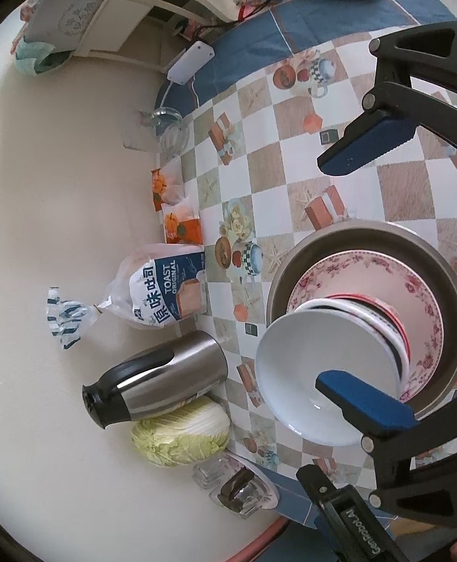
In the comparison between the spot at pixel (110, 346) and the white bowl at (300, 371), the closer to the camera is the white bowl at (300, 371).
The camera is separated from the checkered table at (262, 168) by 31cm.
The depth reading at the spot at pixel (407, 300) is 18cm.
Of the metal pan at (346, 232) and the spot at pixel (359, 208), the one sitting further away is the spot at pixel (359, 208).
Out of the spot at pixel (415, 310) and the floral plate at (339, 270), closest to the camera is the spot at pixel (415, 310).
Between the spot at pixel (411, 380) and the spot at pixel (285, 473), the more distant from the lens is the spot at pixel (285, 473).
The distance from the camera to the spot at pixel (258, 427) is 42cm.
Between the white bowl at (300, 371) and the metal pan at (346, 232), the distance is 13cm.
